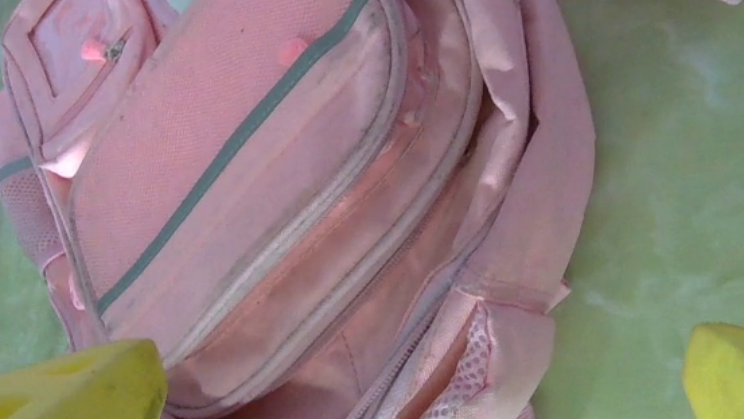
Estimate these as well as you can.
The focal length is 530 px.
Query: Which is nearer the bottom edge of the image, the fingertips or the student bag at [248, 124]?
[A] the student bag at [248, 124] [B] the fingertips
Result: [B]
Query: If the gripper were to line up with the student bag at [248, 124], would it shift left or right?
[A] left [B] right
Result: [A]
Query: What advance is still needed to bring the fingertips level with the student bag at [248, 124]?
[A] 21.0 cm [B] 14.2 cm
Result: [B]
